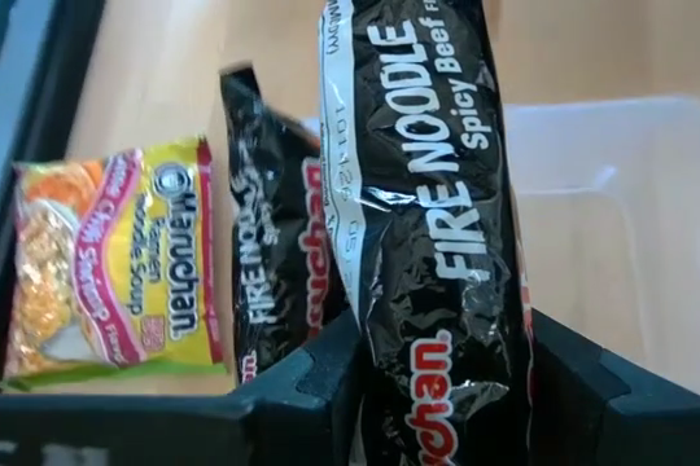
I'm about to grab the yellow-pink packet at pixel (114, 264). How wide is it?

about 10.3cm

I need the actual distance from the yellow-pink packet at pixel (114, 264) to the black Fire Noodle packet at pixel (412, 221), not the on-screen one.

about 21.5cm

Which sits closer to the camera, the yellow-pink packet at pixel (114, 264) or the black Fire Noodle packet at pixel (412, 221), in this frame?

the black Fire Noodle packet

